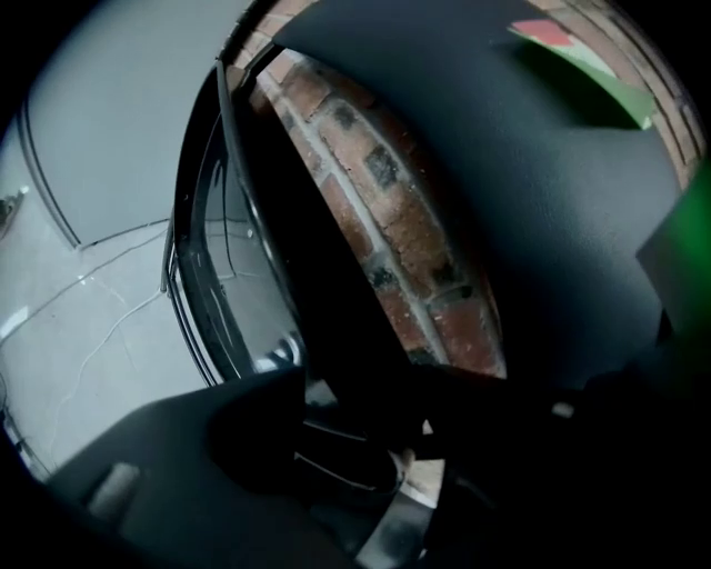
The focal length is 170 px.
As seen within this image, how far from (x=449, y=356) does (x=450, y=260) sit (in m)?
0.105

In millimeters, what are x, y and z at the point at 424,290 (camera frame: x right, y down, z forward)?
(62, 6, 155)

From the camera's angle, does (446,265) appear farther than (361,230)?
No

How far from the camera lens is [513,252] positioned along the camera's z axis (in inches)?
4.06

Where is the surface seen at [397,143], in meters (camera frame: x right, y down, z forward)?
(0.032, -0.123, 0.120)

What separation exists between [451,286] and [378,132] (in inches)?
6.16

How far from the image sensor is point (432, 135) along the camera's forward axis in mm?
102

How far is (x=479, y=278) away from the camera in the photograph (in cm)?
12.5

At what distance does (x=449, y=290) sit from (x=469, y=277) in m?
0.022

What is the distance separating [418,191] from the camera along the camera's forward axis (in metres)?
0.127

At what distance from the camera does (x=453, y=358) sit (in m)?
0.161

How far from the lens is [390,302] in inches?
7.10

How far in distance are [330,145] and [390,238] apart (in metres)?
0.124

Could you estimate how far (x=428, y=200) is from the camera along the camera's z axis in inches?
4.96

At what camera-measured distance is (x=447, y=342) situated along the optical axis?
0.524 ft

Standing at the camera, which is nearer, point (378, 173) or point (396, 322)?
point (378, 173)

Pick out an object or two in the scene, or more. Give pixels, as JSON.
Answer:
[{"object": "chair", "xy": [332, 332]}]
